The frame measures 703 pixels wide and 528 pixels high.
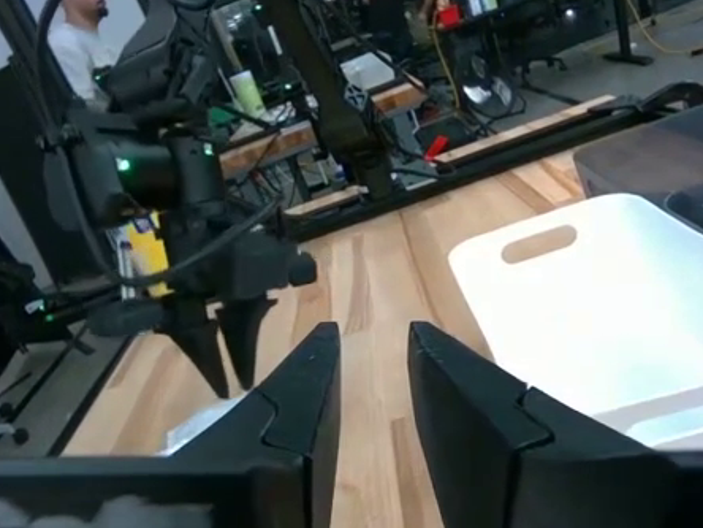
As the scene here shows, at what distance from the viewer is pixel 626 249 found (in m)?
0.375

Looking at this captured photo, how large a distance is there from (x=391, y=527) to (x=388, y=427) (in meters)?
0.080

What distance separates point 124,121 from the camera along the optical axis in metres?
0.350

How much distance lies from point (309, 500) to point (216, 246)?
0.305m

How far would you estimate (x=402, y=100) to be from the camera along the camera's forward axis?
1522 mm

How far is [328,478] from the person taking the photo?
0.082 meters

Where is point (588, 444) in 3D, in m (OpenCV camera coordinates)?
(0.027, 0.021, 0.060)

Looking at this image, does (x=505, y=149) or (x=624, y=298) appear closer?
(x=624, y=298)

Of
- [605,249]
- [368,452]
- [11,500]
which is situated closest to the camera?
[11,500]

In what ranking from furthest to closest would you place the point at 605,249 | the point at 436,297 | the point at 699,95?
the point at 699,95 → the point at 436,297 → the point at 605,249

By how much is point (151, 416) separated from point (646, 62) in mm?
4547

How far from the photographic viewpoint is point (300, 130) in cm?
171.6

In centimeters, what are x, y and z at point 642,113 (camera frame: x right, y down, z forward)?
(38.3, -19.9, 68.6)

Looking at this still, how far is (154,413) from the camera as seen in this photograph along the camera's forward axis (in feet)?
1.587

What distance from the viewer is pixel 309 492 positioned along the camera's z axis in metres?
0.062

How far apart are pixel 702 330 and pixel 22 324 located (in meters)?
0.887

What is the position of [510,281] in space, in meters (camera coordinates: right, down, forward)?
(0.120, 0.013, 0.394)

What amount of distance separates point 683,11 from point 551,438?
5.942 m

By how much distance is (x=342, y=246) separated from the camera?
687 millimetres

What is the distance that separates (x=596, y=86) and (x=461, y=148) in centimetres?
360.0

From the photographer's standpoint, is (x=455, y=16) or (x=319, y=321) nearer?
(x=319, y=321)

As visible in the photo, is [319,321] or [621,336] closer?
[621,336]

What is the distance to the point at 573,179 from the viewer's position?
618mm
